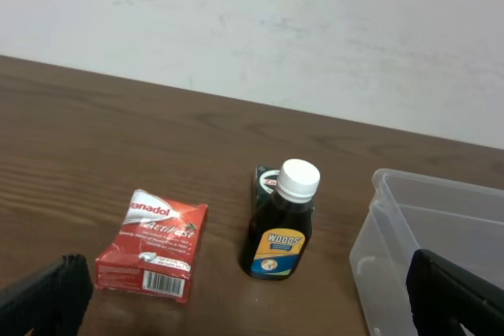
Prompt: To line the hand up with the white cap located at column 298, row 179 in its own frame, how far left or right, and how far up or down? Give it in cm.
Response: 4.3 cm right, 5.4 cm down.

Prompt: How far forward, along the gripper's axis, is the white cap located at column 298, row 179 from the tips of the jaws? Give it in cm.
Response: 14.0 cm.

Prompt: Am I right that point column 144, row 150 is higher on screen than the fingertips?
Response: Yes.

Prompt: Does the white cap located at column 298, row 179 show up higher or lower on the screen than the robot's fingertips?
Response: Higher.

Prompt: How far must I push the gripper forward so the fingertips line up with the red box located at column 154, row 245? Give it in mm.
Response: 127 mm.

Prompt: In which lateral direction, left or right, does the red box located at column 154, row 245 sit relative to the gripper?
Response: Left.

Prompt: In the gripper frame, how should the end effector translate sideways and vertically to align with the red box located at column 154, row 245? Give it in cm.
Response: 6.5 cm left, 10.5 cm down.

